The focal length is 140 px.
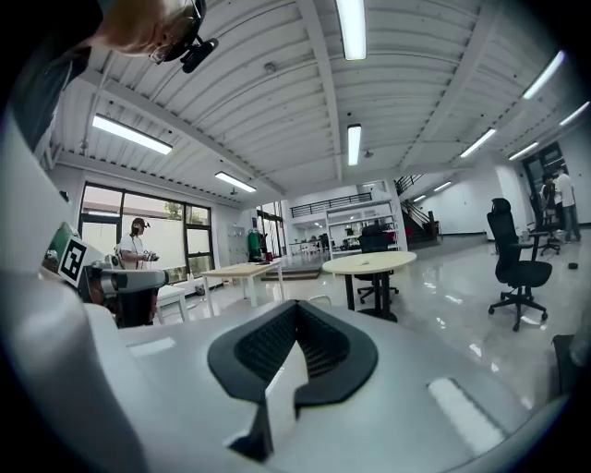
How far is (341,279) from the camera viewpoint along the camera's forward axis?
10.725 feet

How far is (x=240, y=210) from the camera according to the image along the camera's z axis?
522.0 cm

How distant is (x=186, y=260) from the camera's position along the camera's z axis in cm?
319.9

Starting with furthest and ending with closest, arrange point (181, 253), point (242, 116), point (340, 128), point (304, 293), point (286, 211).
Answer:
point (286, 211)
point (181, 253)
point (304, 293)
point (340, 128)
point (242, 116)

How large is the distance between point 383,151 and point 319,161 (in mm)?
1584

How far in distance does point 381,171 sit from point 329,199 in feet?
8.304

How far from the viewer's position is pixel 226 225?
391.4cm

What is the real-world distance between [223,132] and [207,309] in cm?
312.3

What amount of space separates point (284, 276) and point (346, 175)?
144.05 inches

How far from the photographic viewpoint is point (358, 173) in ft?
12.935

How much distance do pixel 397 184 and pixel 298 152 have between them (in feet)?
18.513

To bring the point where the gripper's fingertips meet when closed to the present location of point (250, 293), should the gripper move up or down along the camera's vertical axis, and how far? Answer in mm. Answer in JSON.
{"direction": "down", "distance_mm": 710}

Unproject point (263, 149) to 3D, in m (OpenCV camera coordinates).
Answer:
(-0.700, -1.625, 2.420)

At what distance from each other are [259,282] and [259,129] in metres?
3.925

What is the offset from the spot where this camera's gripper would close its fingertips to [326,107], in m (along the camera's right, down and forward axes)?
(0.395, -1.883, 1.501)

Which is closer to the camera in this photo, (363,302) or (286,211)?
(363,302)

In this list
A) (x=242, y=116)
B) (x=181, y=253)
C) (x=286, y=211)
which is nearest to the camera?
(x=242, y=116)

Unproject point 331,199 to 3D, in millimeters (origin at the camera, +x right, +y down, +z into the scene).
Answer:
(1396, -1472, 5862)

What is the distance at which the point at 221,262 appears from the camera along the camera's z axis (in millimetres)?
3975

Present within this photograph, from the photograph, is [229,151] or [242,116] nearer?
[242,116]

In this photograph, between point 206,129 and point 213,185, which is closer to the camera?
point 206,129

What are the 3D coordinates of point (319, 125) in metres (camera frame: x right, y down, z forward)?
(0.319, -1.790, 1.965)

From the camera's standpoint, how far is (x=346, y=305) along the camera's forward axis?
1901mm

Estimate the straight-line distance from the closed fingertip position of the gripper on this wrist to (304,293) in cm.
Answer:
287.0

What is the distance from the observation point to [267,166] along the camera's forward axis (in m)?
3.054

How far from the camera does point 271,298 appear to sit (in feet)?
8.560

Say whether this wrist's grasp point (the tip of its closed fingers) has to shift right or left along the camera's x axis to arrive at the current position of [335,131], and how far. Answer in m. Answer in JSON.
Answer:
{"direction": "right", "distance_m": 0.597}
